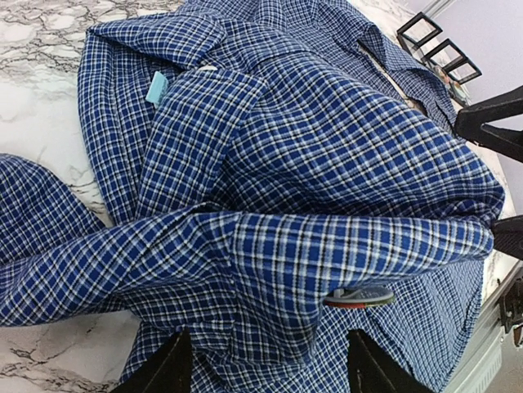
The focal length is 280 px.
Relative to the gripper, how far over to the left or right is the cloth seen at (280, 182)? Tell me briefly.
About 0.5 centimetres right, I think.
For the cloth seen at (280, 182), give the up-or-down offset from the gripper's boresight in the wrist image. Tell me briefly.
I'd say 4.3 centimetres up.
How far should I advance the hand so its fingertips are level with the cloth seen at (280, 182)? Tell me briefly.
About 5.6 centimetres along the axis.
